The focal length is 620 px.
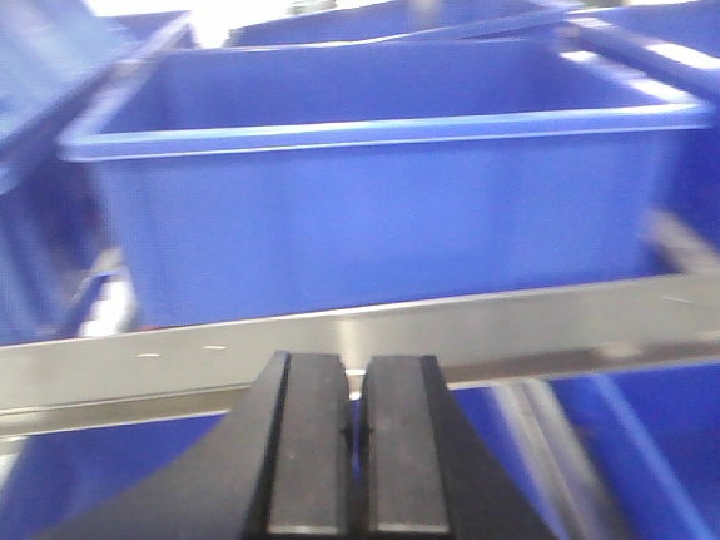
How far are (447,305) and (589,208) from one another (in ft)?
0.45

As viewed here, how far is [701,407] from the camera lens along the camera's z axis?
1.06 metres

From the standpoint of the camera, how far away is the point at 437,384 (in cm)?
11.4

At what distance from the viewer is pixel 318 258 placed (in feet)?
1.60

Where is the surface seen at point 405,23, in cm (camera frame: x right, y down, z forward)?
(8.7, -47.6, 118.8)

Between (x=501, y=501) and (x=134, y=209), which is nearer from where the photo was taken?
(x=501, y=501)

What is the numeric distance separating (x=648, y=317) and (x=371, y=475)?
1.711 ft

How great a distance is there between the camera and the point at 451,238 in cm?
49.7

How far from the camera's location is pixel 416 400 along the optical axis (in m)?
0.11

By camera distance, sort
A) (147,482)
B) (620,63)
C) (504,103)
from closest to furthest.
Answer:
(147,482), (620,63), (504,103)

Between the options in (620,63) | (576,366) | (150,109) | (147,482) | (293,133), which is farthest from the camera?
(620,63)

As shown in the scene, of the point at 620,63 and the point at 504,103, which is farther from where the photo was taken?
the point at 504,103

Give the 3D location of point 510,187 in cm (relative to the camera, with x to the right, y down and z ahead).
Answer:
(11.5, -6.4, 47.8)

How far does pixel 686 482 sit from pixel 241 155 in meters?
0.93

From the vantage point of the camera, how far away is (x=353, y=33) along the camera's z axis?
121.5cm

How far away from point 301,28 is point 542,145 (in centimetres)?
87.9

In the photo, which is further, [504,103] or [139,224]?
[504,103]

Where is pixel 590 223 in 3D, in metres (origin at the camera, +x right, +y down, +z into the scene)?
(0.187, -0.038, 0.513)

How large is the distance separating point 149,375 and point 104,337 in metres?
0.05

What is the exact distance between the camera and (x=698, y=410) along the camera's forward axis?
1.06 m

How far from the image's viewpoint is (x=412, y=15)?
118.0 centimetres

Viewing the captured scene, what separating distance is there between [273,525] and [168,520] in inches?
0.59

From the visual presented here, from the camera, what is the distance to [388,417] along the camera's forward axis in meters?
0.10
